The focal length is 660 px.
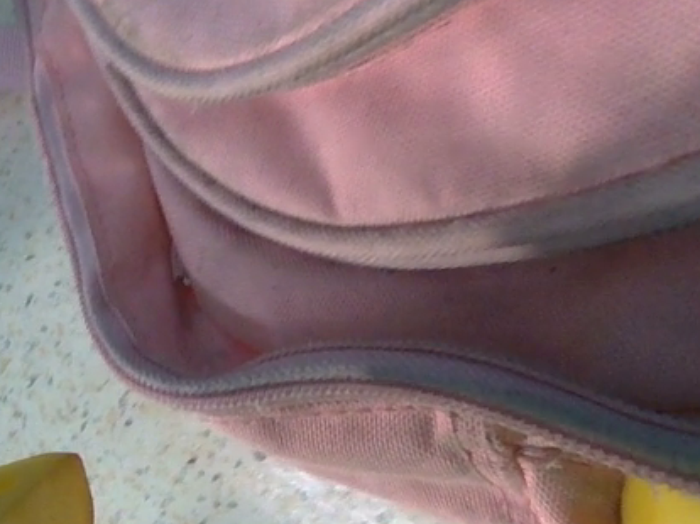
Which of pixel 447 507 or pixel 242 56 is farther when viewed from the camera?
pixel 447 507

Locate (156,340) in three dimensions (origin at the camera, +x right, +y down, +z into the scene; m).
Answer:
(-0.038, 0.015, 0.130)

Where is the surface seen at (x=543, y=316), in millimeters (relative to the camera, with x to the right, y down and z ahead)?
(28, 8, 95)

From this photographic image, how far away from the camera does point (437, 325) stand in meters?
0.103

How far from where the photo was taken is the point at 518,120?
8.5cm

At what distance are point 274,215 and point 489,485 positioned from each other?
5.7cm

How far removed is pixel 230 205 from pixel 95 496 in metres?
0.127

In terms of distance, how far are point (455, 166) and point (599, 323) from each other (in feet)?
0.096

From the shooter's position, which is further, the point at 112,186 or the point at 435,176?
the point at 112,186

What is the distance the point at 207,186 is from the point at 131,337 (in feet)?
0.114

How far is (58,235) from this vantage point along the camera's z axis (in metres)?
0.215

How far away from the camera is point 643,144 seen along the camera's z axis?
0.078 m

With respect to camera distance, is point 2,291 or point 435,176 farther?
point 2,291

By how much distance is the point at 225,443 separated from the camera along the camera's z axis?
177 mm

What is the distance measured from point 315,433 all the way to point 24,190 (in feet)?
0.539

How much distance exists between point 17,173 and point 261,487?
0.141 metres

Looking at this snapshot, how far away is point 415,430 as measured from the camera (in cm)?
10.4

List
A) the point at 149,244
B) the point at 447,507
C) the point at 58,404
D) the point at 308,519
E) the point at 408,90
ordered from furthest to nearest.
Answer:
the point at 58,404, the point at 308,519, the point at 149,244, the point at 447,507, the point at 408,90

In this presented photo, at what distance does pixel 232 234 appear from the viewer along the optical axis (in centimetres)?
12.1

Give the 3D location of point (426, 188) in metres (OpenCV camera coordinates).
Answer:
(0.011, -0.011, 0.095)

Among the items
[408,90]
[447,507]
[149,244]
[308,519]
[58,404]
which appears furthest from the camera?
[58,404]

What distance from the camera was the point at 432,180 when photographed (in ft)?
0.309

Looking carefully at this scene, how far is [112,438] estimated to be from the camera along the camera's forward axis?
0.645 feet
